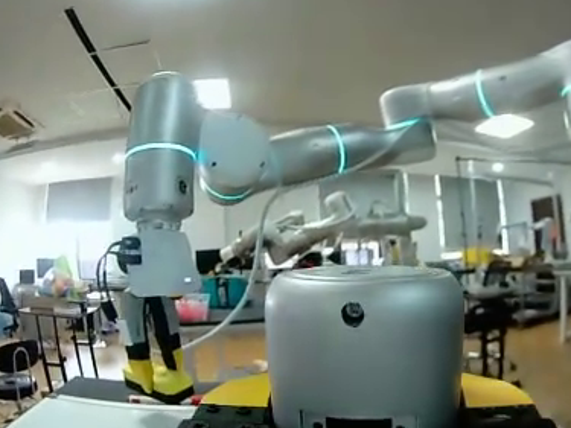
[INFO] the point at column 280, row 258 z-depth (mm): 1547
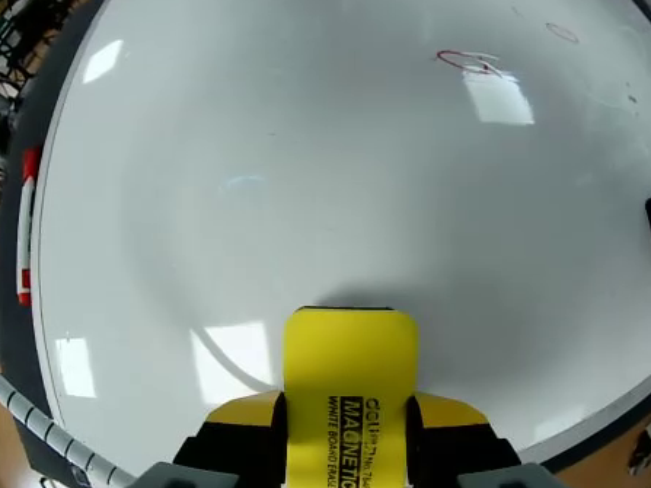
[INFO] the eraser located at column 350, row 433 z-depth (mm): 90
